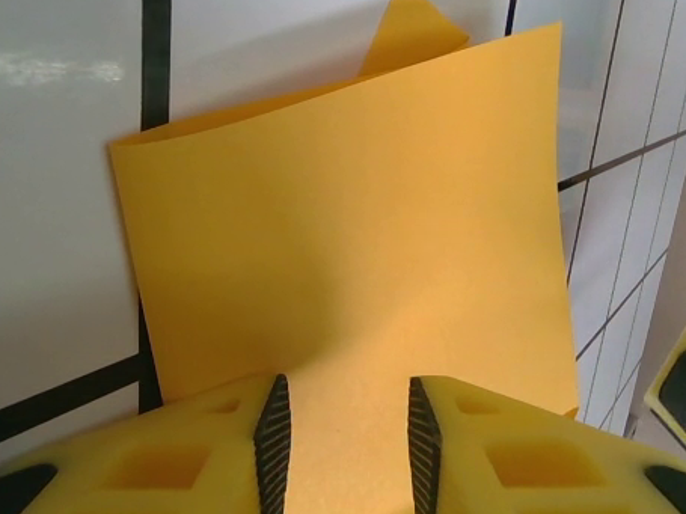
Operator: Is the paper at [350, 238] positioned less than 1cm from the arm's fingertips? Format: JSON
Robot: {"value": false}
